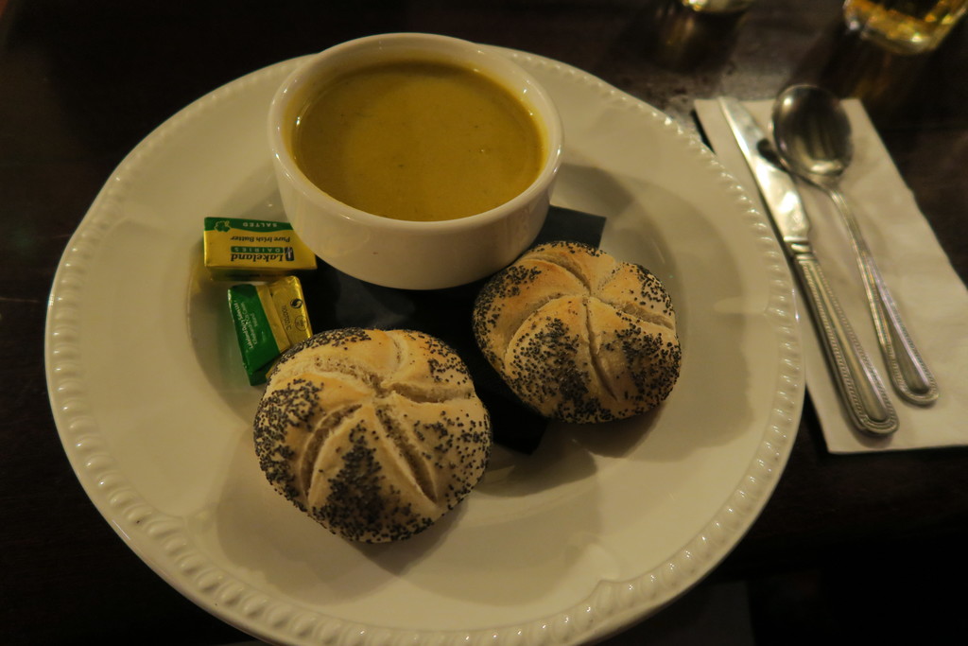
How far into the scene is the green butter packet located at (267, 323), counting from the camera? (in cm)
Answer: 29.9 cm
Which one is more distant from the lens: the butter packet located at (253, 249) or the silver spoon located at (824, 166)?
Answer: the silver spoon
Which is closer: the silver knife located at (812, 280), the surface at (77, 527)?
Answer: the surface at (77, 527)
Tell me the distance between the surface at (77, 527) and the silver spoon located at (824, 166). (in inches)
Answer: 15.5 in
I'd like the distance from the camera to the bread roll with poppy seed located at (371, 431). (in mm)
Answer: 242 mm
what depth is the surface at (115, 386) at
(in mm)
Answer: 269 mm
